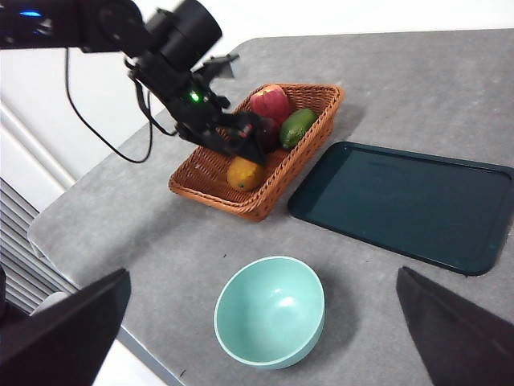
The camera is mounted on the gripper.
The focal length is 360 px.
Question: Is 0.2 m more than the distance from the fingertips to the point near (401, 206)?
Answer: No.

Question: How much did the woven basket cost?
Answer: Can't tell from the photo.

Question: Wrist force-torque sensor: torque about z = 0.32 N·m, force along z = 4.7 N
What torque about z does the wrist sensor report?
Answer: The wrist sensor reports a torque about z of 0.32 N·m.

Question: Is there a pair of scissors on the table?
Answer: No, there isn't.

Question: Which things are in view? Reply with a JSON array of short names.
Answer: ["robot arm", "woven basket", "fruit or vegetables", "dark tray", "light green bowl", "grey table", "gripper fingers"]

